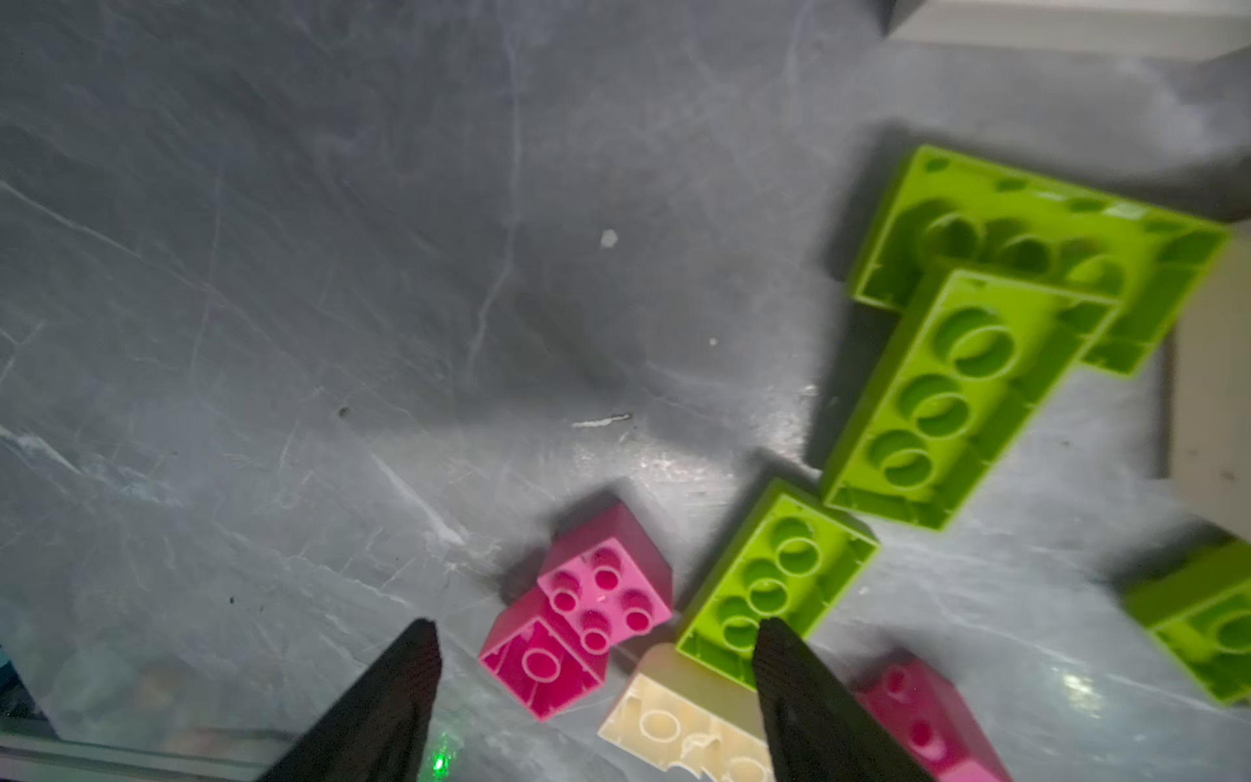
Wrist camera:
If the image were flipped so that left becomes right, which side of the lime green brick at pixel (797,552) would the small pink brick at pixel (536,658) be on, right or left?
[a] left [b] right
b

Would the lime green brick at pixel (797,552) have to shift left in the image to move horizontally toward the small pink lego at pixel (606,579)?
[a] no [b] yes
b

